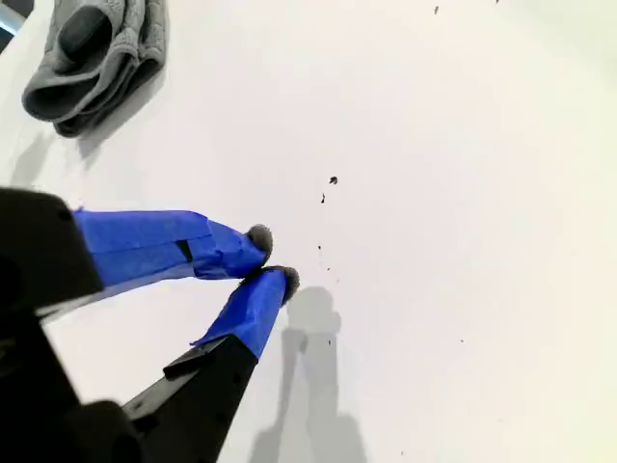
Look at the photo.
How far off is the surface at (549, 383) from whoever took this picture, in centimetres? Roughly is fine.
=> 11 cm
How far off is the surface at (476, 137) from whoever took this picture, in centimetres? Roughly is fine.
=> 14 cm
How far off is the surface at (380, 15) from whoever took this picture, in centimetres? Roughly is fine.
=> 18 cm
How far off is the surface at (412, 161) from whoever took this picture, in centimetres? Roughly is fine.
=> 15 cm
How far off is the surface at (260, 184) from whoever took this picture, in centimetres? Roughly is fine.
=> 19 cm
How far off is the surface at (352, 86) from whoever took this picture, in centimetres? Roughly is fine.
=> 18 cm
